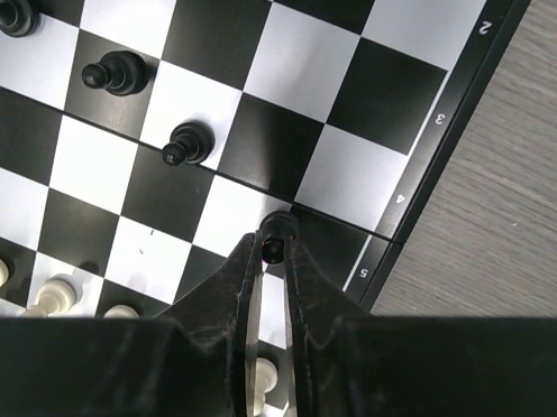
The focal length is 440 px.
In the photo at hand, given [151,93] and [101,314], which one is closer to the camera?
[151,93]

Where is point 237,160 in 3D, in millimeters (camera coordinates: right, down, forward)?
(-15, -18, 162)

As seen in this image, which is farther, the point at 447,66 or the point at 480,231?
the point at 480,231

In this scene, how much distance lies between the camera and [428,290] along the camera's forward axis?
0.617 ft

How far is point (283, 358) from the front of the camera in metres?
0.19

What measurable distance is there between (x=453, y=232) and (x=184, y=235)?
10.8 centimetres

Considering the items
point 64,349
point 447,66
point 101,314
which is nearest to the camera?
point 64,349

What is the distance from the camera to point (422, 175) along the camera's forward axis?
156 mm

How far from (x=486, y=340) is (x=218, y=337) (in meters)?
0.04

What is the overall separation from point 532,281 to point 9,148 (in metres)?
0.22

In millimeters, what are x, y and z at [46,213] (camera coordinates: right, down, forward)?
(-95, 2, 180)

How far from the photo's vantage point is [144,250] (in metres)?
0.18

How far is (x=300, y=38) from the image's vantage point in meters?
0.14

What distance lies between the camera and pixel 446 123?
149mm

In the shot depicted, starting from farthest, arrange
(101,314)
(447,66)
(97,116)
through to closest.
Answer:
(101,314) → (97,116) → (447,66)

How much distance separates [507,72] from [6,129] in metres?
0.19

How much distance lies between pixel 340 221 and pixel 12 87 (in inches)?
5.27

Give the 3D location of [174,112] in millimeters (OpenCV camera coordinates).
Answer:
(-38, -35, 159)

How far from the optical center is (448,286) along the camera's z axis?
18.6cm

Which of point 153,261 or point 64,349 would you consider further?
point 153,261

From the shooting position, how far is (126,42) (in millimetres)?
153

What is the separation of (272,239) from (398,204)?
48 mm

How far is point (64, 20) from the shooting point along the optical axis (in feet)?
0.50
